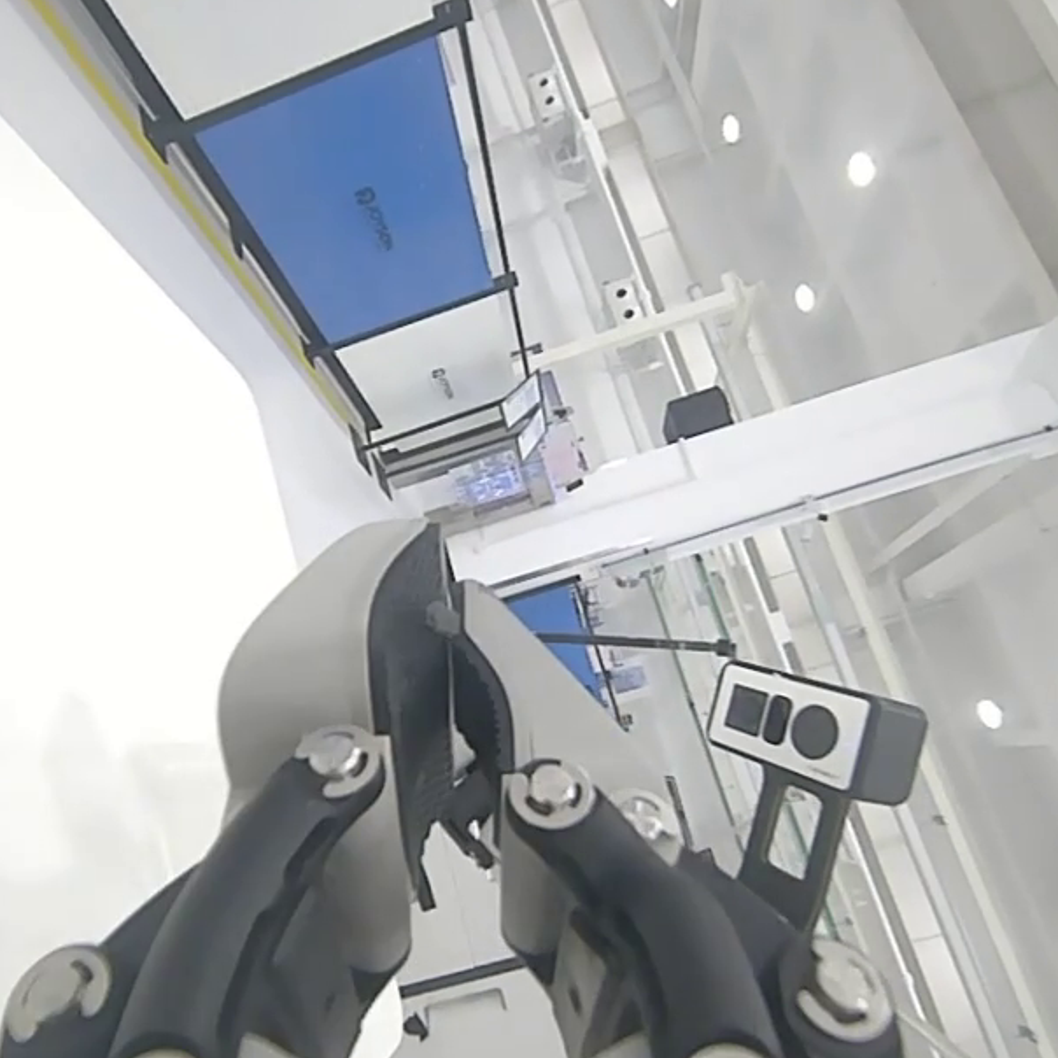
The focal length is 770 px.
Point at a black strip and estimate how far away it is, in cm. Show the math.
Position in the image: (454, 13)
Edge pixels: (149, 139), (468, 7)
Apparent size = sqrt((468 - 149)^2 + (139 - 7)^2) = 345 px
Physical size ≈ 80.4 cm
Distance from the camera = focal length * physical size / apparent size = 770 * 80.4 / 345 = 179.4 cm
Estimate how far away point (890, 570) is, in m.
4.344
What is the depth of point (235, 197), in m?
2.043
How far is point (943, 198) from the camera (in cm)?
364.9
